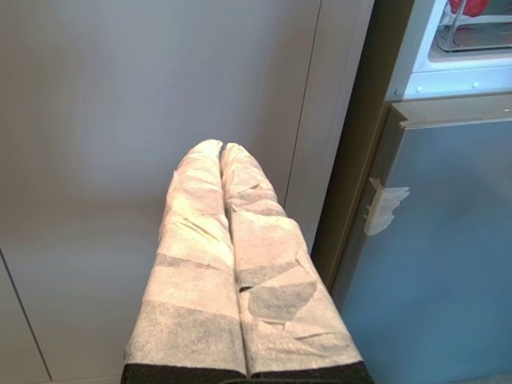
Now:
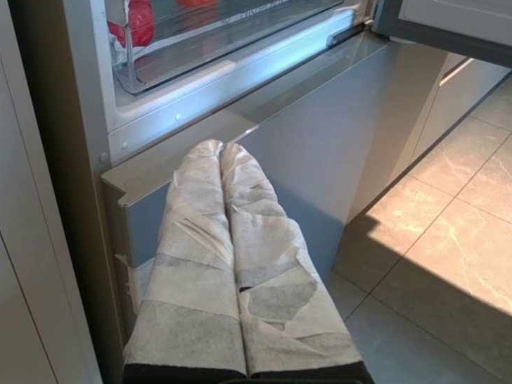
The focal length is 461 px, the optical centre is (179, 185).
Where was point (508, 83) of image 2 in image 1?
out of view
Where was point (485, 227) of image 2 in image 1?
out of view
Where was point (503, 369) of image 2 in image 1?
out of view
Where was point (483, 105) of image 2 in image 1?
out of view
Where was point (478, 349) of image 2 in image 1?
out of view
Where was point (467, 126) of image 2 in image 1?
out of view
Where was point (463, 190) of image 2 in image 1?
out of view
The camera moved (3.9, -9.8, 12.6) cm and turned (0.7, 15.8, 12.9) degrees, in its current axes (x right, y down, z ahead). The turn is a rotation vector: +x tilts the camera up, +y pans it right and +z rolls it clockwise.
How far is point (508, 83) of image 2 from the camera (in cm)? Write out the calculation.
Match in image 1: out of view, so can't triangulate
Depth by eye ≈ 209.2 cm
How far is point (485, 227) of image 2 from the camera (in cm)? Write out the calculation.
Match in image 1: out of view, so can't triangulate
Depth by eye ≈ 149.8 cm
